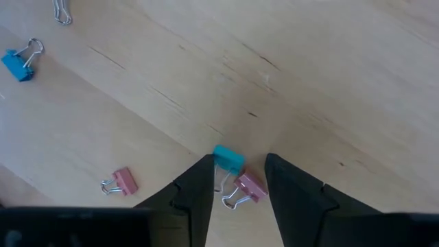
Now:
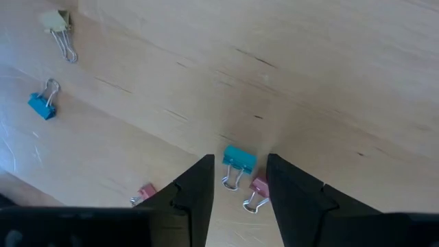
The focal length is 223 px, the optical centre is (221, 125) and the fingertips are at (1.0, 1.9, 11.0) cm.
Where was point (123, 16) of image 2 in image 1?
out of view
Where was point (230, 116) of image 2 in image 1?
[226, 111]
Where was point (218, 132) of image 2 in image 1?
[211, 124]
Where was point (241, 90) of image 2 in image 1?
[241, 86]
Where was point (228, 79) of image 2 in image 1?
[229, 72]
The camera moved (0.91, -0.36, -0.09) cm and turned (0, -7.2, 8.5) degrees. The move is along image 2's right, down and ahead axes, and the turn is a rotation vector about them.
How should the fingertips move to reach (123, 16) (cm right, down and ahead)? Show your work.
Same point in image 1: out of view, so can't triangulate
Estimated depth ≈ 9.4 cm
Right of the camera = (x − centre x) × depth / focal length = (123 − 221) × 9.4 / 223 = -4.1 cm
Down from the camera = (y − centre y) × depth / focal length = (16 − 125) × 9.4 / 223 = -4.6 cm
From the fingertips = (right, down, depth) − fingertips = (-4.1, -4.6, 9.4) − (1.0, 1.9, 11.0) = (-5.1, -6.5, -1.6) cm
Between the fingers? no
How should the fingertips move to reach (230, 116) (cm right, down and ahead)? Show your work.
Same point in image 1: (226, 111)
Lens distortion: small
Corrected for the turn = (226, 111) rotated by (0, 7.2, -8.5) degrees = (252, 108)
Shift in x = 252 − 230 = 22 px
Pixels from centre = 252 − 221 = 31 px
Depth = (focal length × move right − pixels from centre × move ahead) / shift = (223 × 0.91 − 31 × (-0.09)) / 22 = (202.93 − (-2.79)) / 22 = 205.72 / 22 = 9.4 cm
Right of the camera = (x − centre x) × depth / focal length = (230 − 221) × 9.4 / 223 = 0.4 cm
Down from the camera = (y − centre y) × depth / focal length = (116 − 125) × 9.4 / 223 = -0.4 cm
From the fingertips = (right, down, depth) − fingertips = (0.4, -0.4, 9.4) − (1.0, 1.9, 11.0) = (-0.6, -2.3, -1.6) cm
Between the fingers? no
